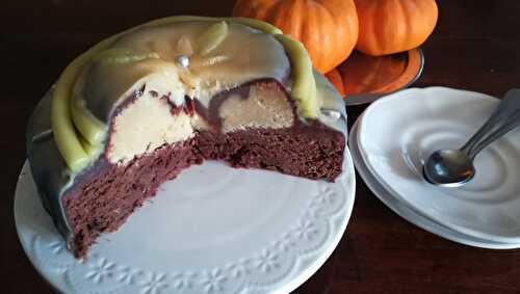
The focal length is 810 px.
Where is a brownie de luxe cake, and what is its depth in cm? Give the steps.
Pixel: (177, 116)
Edges: (30, 157), (323, 79)
Apparent span = sqrt((323 - 30)^2 + (157 - 79)^2) = 303 px
True span: about 19.2 cm
Depth = focal length * true span / apparent span = 810 * 19.2 / 303 = 51.3 cm
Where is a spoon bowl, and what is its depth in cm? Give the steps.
Pixel: (448, 168)
Edges: (423, 168), (474, 168)
Apparent span = 474 - 423 = 51 px
True span: about 3.5 cm
Depth = focal length * true span / apparent span = 810 * 3.5 / 51 = 55.6 cm
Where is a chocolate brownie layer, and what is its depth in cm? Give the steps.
Pixel: (166, 162)
Edges: (65, 206), (341, 133)
Apparent span = sqrt((341 - 65)^2 + (206 - 133)^2) = 285 px
True span: about 18.8 cm
Depth = focal length * true span / apparent span = 810 * 18.8 / 285 = 53.4 cm
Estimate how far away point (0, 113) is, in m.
0.606
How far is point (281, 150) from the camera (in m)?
0.543
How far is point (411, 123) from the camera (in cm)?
59.1
